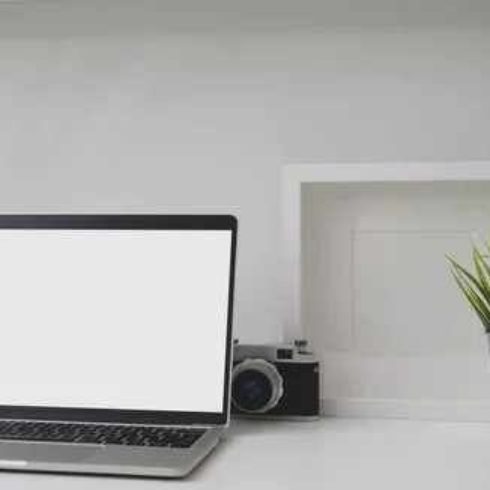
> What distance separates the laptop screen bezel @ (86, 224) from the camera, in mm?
Looks like 1498 millimeters.
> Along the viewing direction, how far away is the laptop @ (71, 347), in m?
Looks like 1.458 meters.
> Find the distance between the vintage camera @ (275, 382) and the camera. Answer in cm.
About 146.9 centimeters.
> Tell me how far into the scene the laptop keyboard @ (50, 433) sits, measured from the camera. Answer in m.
Depth: 1.365 meters.
